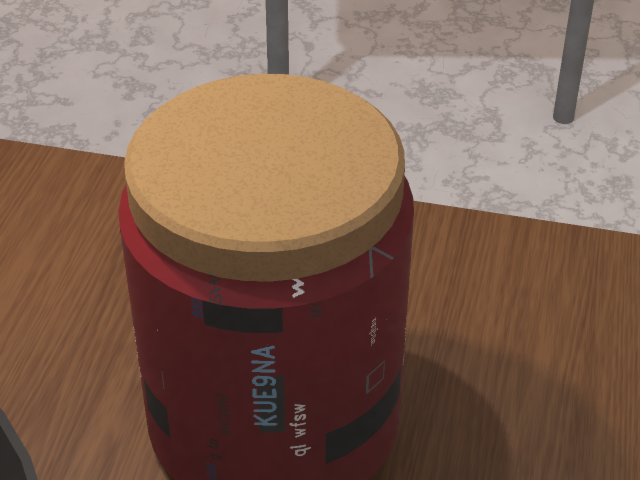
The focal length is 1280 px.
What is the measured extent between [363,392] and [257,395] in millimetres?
36

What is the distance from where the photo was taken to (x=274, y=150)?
0.37m

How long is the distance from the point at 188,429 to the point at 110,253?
0.449ft

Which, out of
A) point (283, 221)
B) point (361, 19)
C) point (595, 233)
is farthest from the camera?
point (361, 19)

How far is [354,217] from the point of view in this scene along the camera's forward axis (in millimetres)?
349

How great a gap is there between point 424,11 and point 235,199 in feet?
5.22

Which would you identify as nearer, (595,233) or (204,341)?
(204,341)

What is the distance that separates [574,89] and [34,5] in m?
0.81

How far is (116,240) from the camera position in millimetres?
523

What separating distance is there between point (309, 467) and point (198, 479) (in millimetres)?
38

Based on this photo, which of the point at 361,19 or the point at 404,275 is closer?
the point at 404,275

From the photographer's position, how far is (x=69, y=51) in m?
1.82

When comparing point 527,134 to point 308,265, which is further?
point 527,134

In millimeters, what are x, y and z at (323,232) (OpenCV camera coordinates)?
(1, -2, 345)

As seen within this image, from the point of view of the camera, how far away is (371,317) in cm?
37.2

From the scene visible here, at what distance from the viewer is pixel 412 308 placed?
0.49m

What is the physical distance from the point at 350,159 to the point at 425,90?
1.41 metres

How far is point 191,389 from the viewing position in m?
0.38

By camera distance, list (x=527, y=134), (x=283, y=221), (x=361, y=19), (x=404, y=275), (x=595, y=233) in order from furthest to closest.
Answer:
(x=361, y=19), (x=527, y=134), (x=595, y=233), (x=404, y=275), (x=283, y=221)

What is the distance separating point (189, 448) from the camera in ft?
1.33

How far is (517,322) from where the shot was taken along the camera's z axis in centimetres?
49.0

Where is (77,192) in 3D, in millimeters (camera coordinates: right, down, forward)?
(-103, -20, 545)

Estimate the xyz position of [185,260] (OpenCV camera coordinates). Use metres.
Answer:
(-0.037, 0.006, 0.352)
